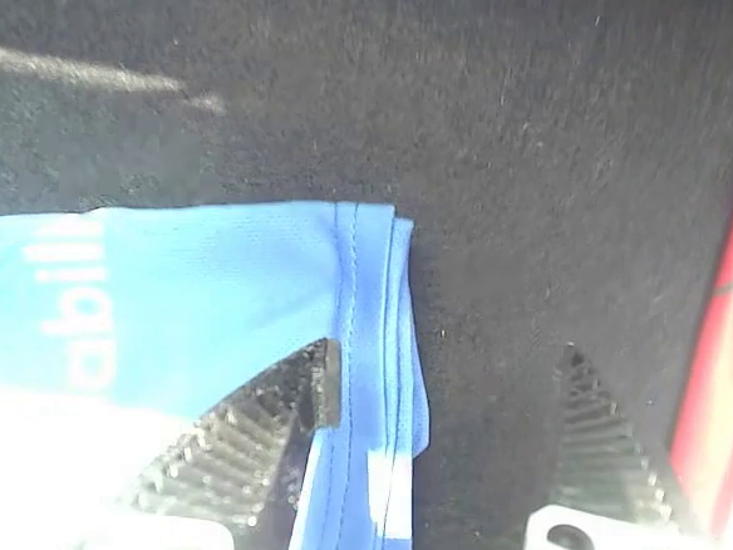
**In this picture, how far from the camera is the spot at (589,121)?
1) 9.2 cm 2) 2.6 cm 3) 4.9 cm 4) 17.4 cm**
4

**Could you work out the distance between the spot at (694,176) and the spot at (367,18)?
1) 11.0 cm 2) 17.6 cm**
1

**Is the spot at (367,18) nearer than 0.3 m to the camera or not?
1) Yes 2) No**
1

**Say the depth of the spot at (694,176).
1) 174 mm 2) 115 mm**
1

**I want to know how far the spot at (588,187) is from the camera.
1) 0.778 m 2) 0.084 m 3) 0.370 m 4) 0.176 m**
4

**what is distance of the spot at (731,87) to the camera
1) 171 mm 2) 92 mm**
1

